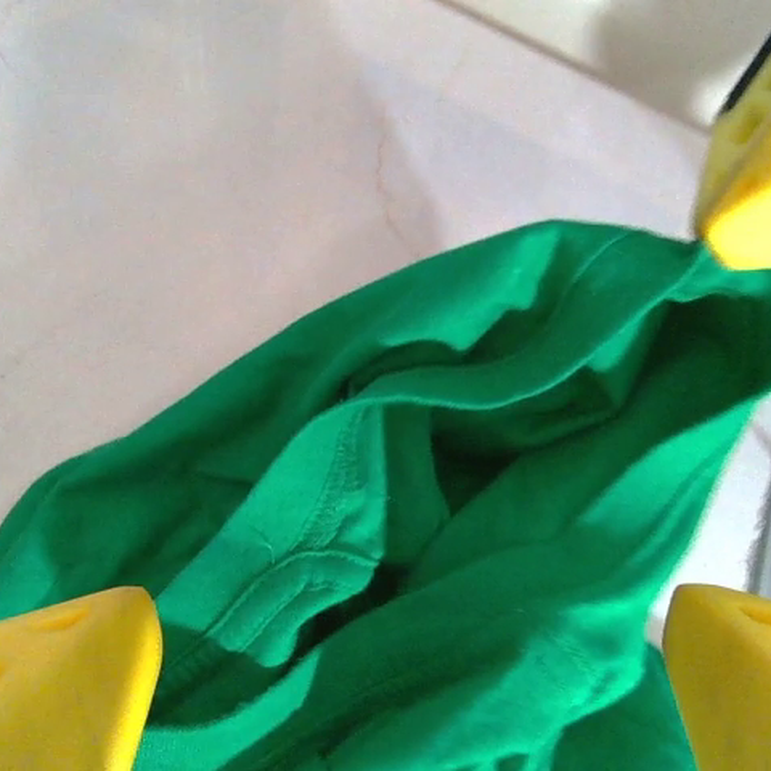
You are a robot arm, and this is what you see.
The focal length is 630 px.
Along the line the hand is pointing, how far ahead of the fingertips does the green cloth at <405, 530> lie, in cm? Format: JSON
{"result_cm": 9.5}

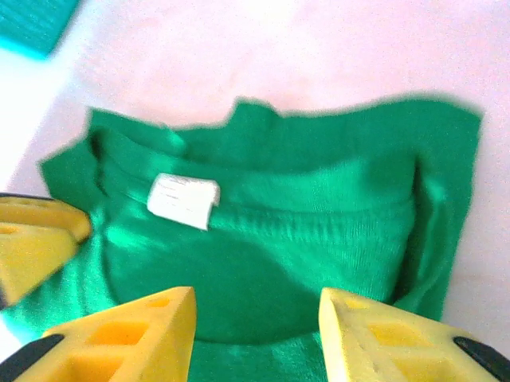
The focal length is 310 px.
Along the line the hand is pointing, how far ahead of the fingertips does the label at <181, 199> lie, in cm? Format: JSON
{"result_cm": 5.7}

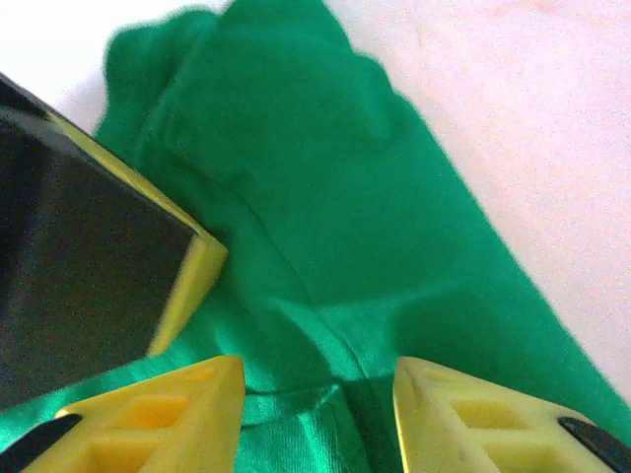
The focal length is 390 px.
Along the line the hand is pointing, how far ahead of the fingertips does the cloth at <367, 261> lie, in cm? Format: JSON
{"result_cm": 2.2}

